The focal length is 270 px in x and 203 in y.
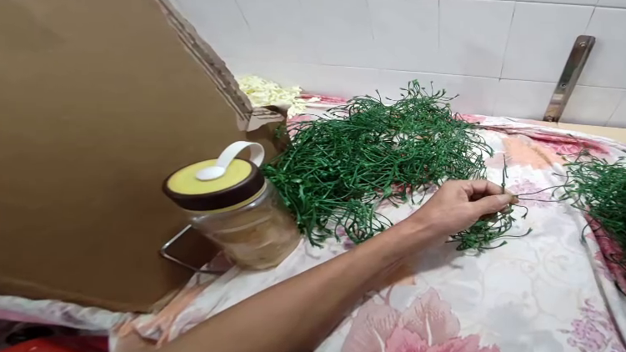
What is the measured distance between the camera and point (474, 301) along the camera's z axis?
28.5 cm

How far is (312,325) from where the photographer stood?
0.299m

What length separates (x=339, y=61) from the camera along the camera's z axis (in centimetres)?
67.0

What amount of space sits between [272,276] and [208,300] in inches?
2.48

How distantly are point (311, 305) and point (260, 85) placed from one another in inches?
27.92

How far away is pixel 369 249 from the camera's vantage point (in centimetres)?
29.0

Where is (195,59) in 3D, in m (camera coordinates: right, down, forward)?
(-0.117, -0.170, 0.376)

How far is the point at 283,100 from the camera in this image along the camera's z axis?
2.512 feet

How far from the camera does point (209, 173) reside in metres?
0.312

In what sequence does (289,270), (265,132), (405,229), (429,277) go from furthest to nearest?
(265,132), (289,270), (429,277), (405,229)

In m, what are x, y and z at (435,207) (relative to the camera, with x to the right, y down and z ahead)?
(0.119, 0.049, 0.277)

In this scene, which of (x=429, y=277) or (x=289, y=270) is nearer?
(x=429, y=277)

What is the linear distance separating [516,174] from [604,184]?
14.8 cm

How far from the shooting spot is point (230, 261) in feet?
1.482

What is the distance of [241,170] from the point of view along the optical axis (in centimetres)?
31.3

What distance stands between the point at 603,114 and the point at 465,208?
1.833 feet

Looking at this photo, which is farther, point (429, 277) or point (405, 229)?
point (429, 277)

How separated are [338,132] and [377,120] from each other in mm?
68

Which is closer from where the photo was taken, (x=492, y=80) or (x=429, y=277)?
(x=429, y=277)

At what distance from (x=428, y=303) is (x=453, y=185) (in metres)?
0.174

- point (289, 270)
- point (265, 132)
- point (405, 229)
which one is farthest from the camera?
point (265, 132)

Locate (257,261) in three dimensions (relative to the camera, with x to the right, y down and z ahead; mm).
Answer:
(-53, 128, 408)

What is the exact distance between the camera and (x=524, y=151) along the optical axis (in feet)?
1.370
